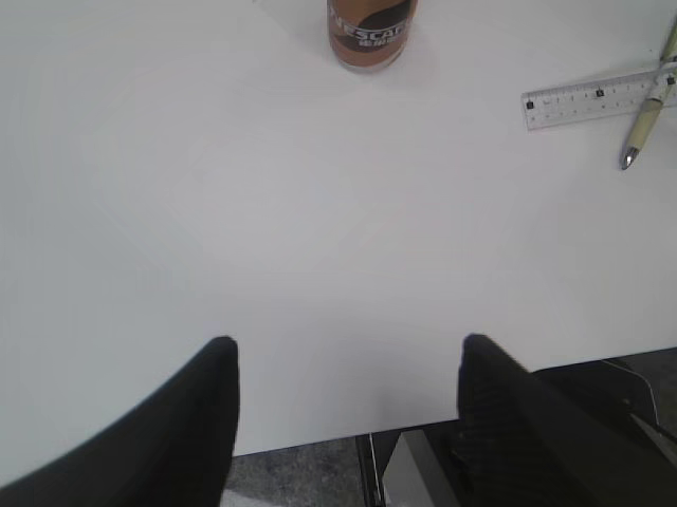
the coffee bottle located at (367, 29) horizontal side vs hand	right
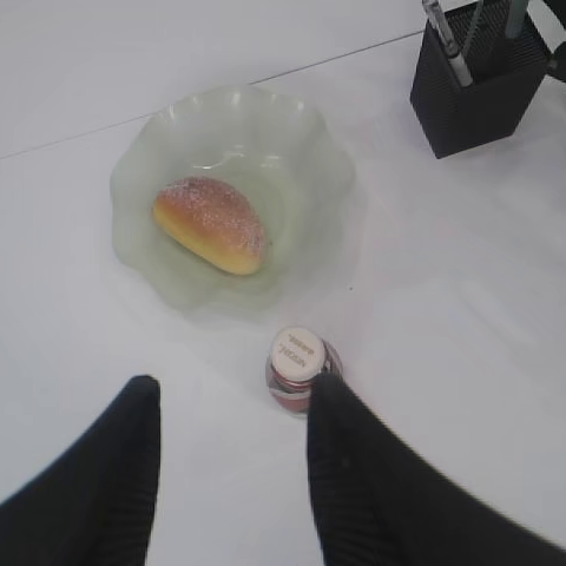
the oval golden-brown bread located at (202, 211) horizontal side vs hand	left
